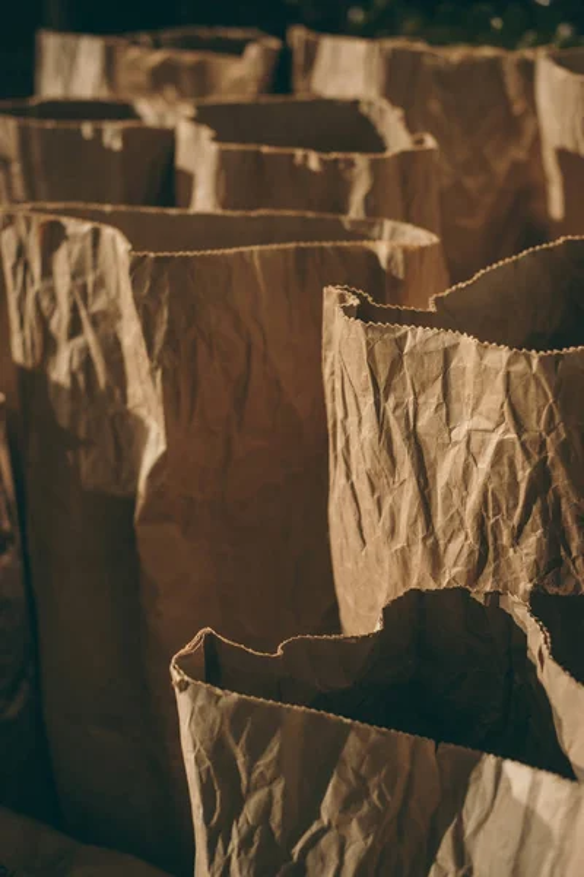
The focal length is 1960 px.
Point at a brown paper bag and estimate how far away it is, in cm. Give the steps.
Pixel: (307, 160)
Edges: (178, 148), (435, 171)
Size in pixels = sqrt((435 - 178)^2 + (171 - 148)^2) = 258 px
Real size: about 32.0 cm
Distance = focal length * real size / size in pixels = 1960 * 32.0 / 258 = 243.1 cm
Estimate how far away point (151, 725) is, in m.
2.289
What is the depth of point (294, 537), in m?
2.236
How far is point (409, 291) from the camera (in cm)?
211.0
